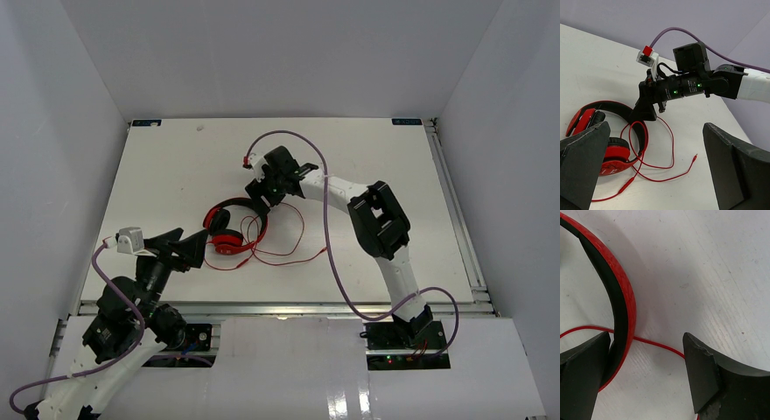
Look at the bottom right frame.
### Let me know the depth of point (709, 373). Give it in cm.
9.8

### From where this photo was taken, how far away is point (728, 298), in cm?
16.0

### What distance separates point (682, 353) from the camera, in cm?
17.1

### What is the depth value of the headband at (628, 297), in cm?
12.8

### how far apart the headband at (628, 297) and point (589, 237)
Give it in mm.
50

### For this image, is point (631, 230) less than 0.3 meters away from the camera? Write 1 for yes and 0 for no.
1

